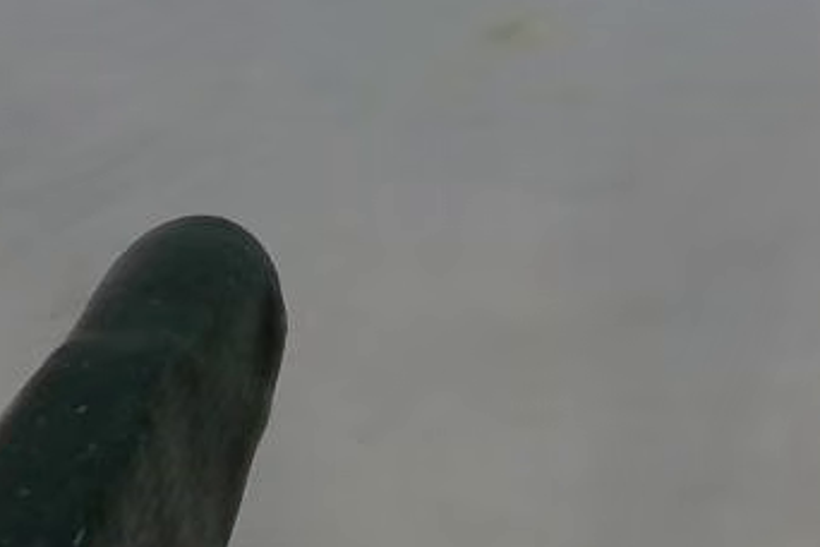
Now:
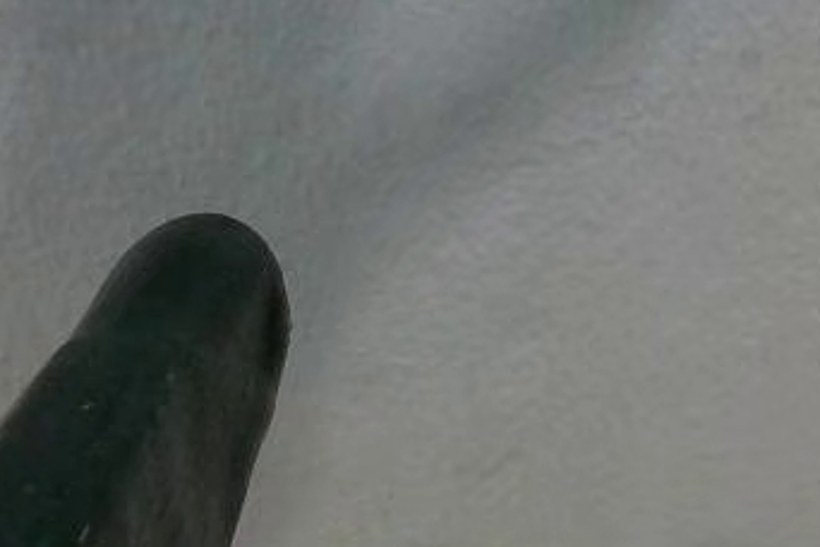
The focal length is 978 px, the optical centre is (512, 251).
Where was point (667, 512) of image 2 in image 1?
out of view
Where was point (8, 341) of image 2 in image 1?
out of view
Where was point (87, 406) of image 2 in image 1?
on the gripper
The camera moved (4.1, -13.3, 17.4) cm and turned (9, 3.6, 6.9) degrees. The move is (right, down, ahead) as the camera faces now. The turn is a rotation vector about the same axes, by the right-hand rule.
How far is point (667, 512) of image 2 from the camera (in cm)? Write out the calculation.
Same point in image 1: out of view, so can't triangulate
Estimated depth ≈ 25.1 cm
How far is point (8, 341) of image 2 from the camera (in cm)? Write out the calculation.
Same point in image 1: out of view, so can't triangulate
Estimated depth ≈ 16.0 cm
